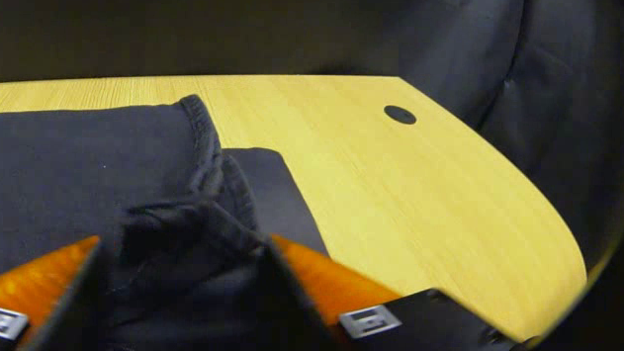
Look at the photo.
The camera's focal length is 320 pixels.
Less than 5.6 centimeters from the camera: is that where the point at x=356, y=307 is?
No.
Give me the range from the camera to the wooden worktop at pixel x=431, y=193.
Approximately 34.6 centimeters.
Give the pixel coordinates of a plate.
I can't tell, because I don't see any plate.
